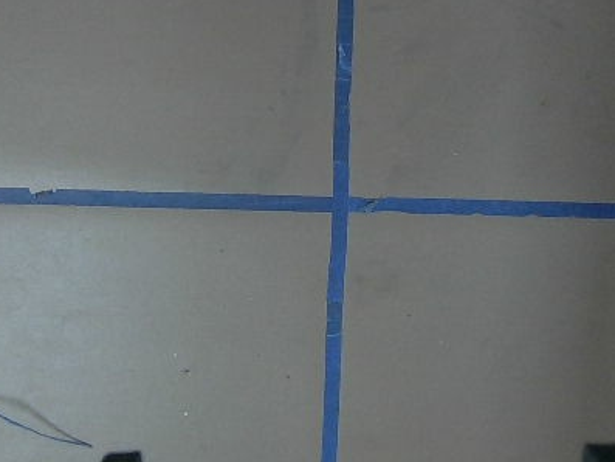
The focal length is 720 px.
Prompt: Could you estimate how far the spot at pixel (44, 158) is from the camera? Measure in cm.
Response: 43

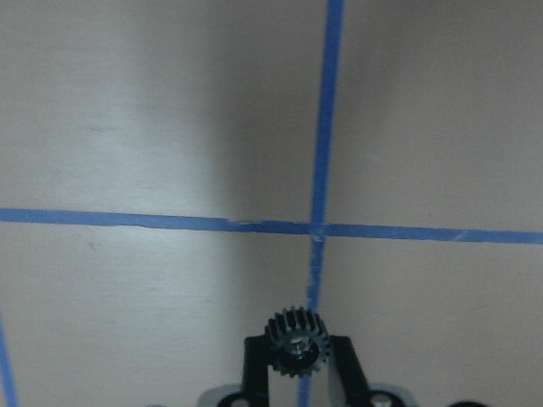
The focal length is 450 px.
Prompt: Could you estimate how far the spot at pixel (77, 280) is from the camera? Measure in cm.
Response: 33

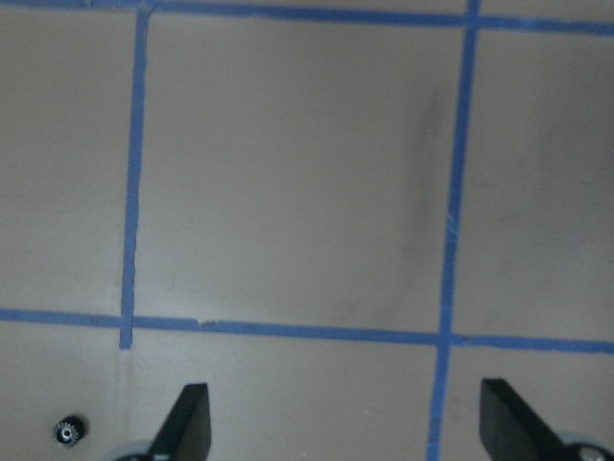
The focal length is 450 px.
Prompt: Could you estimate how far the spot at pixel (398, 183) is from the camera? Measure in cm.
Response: 33

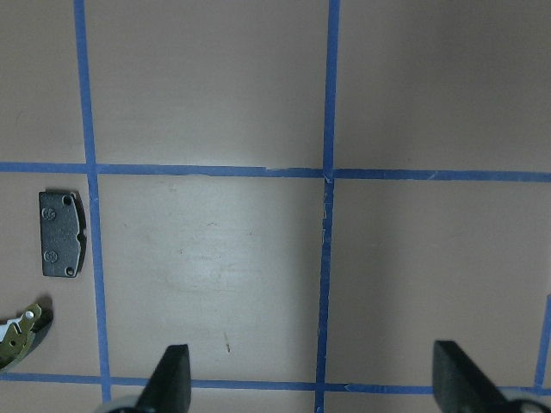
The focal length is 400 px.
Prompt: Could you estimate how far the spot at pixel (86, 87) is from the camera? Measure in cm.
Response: 39

